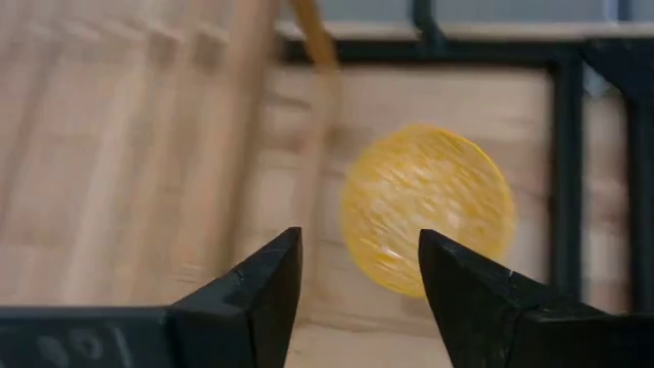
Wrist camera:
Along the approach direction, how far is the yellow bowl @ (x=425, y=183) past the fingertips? That'd be 0.174 m.
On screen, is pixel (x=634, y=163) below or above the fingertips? Pixel (x=634, y=163) appears above the fingertips in the camera image.
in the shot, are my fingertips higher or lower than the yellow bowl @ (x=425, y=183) The fingertips are lower in the shot.
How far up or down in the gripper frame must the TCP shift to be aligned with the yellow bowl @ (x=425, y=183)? The gripper should go 0.043 m down.
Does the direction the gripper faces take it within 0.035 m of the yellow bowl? no
